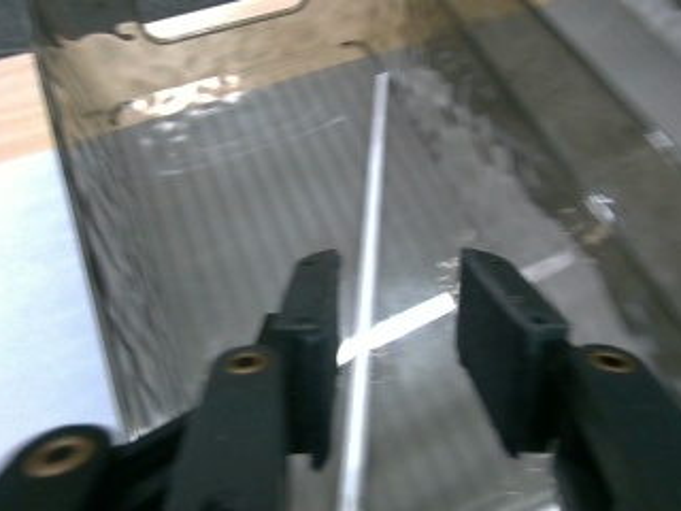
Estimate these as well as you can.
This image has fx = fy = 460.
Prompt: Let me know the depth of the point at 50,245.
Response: 21.9 centimeters.

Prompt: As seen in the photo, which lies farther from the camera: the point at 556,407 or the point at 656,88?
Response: The point at 656,88.

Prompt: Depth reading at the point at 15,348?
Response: 19.9 centimeters.

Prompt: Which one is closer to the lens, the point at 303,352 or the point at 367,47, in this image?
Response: The point at 303,352.

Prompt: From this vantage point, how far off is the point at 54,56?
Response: 18.6 centimeters.

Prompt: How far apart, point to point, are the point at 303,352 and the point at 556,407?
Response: 4.2 centimeters.

